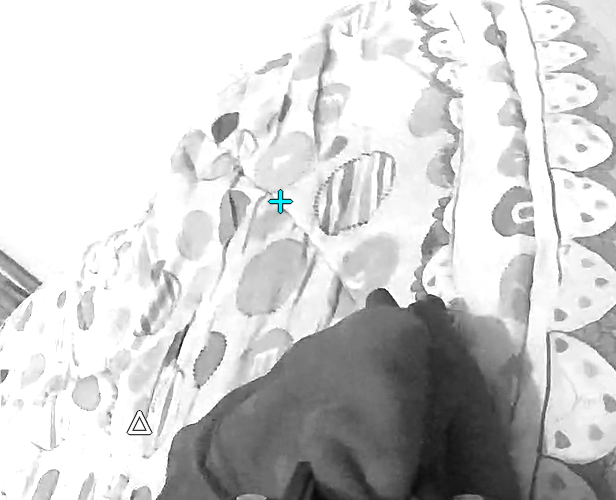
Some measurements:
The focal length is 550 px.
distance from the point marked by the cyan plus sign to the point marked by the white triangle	248 mm
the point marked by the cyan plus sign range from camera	504 mm
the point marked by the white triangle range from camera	503 mm
